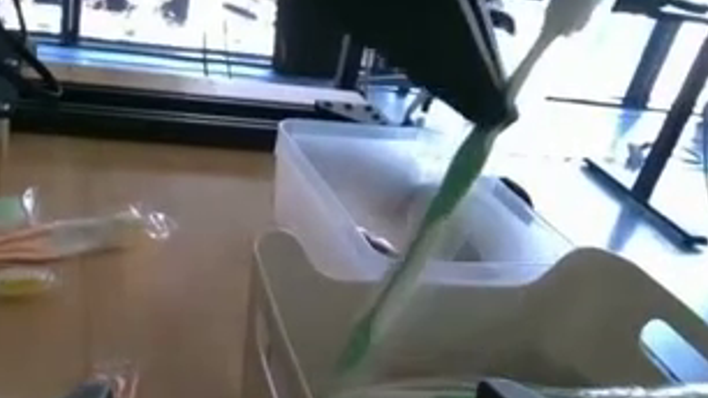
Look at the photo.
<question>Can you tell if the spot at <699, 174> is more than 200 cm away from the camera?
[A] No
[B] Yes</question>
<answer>[B]</answer>
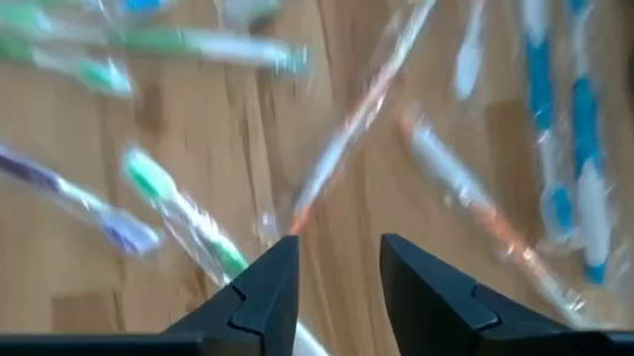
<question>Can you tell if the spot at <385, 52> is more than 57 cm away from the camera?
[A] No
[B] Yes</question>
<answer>[A]</answer>
